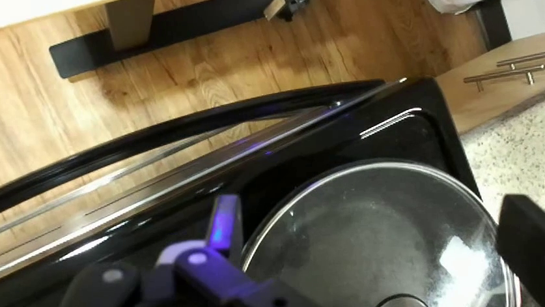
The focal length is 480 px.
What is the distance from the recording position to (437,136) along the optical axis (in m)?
0.463

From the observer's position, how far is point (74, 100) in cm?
114.4

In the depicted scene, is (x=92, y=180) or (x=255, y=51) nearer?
(x=92, y=180)

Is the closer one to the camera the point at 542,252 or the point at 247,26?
the point at 542,252

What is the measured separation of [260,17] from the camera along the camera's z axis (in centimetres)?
124.9

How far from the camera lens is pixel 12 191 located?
1.355ft

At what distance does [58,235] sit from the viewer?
0.419 m

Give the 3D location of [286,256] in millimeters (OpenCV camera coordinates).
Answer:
(11, 79, 362)

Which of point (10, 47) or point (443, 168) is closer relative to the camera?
point (443, 168)

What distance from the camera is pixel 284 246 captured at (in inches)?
14.06

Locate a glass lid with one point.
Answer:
[346,238]

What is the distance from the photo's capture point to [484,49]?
1.475 metres

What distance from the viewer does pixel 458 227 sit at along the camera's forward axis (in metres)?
0.406

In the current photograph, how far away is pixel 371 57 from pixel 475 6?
0.384m

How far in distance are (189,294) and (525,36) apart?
151.2 cm

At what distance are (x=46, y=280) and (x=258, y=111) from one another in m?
0.236

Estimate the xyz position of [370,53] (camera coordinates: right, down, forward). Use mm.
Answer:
(279, -284, 1364)

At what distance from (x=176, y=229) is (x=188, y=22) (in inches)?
35.45
